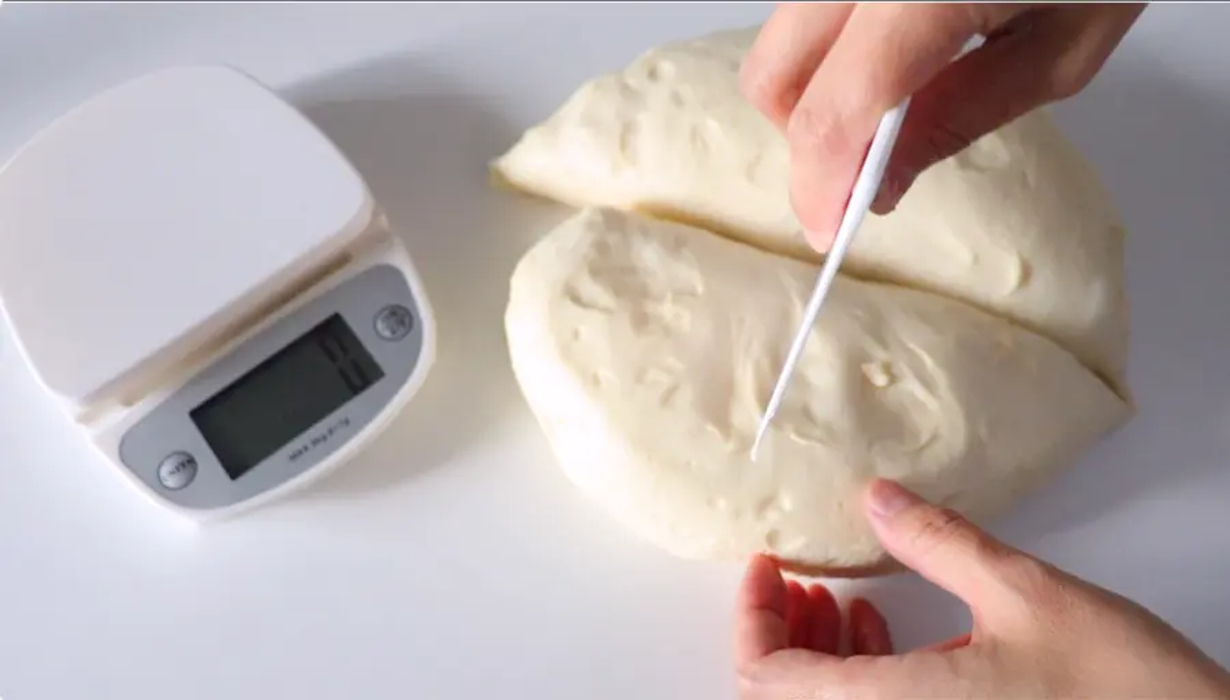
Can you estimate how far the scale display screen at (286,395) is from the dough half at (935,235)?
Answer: 231 mm.
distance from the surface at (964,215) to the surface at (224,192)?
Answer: 253 mm.
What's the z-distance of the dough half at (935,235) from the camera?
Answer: 547 mm.
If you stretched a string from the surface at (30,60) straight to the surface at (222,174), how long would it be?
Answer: 130 mm.
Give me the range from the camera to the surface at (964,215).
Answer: 543 mm.
